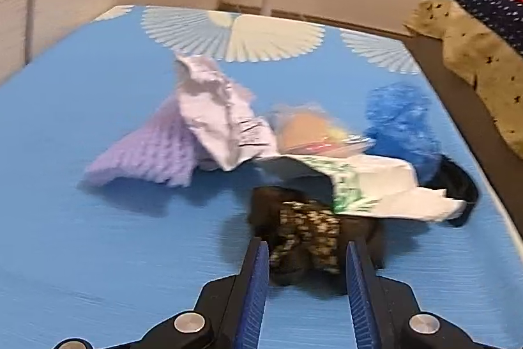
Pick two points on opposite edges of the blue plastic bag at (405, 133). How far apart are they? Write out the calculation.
True size ~ 4.8 cm
Edge pixels: (370, 142), (432, 127)
Apparent size = sqrt((432 - 370)**2 + (142 - 127)**2) = 64 px
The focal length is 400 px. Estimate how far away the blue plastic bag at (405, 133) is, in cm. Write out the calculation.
Distance = focal length * true size / apparent size = 400 * 4.8 / 64 = 30.0 cm
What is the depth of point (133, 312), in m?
0.170
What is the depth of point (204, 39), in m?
0.474
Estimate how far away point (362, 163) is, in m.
0.235
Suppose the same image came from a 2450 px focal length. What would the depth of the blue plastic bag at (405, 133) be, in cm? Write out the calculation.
Distance = focal length * true size / apparent size = 2450 * 4.8 / 64 = 183.8 cm
